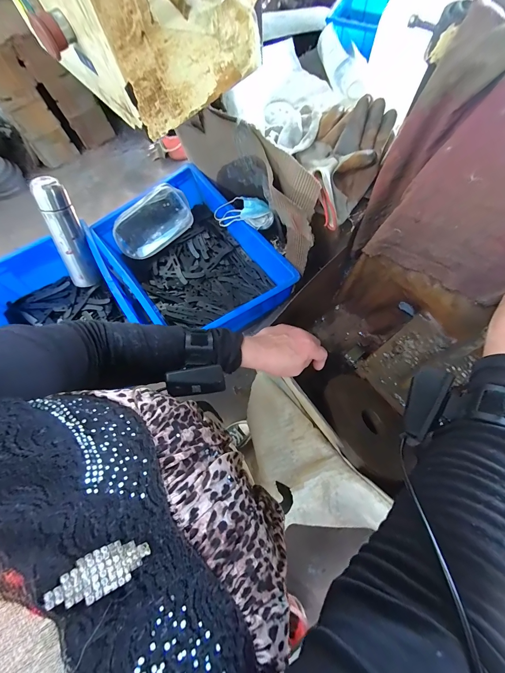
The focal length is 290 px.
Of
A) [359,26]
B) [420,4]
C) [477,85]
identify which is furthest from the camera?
[359,26]

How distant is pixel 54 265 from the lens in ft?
2.329

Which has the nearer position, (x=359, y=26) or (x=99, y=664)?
(x=99, y=664)

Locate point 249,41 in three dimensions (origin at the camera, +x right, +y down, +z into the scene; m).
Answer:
(-0.004, -0.373, 0.363)

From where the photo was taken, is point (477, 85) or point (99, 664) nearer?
point (99, 664)

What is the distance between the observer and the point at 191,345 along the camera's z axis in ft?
1.207

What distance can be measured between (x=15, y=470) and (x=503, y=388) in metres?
0.331

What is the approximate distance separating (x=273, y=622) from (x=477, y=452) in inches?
7.05

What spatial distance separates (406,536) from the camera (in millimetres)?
186

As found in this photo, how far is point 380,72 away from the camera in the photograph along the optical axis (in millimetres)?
529

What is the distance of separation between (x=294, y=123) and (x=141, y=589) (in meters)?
0.588

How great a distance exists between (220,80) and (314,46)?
48.5 centimetres

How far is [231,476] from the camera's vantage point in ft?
0.786

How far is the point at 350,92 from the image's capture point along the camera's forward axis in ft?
1.703

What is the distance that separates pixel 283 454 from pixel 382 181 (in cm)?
49.2

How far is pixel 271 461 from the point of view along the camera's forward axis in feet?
1.841

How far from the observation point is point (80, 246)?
2.115 ft

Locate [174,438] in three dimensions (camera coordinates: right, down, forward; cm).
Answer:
(-6.1, 7.9, 22.4)

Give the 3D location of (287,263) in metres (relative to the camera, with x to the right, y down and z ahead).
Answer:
(0.072, -0.152, 0.598)

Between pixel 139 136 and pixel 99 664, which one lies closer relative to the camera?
pixel 99 664

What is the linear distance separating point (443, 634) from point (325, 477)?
371mm

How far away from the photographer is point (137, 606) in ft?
0.507

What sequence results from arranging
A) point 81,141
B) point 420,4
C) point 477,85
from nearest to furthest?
point 477,85 → point 420,4 → point 81,141
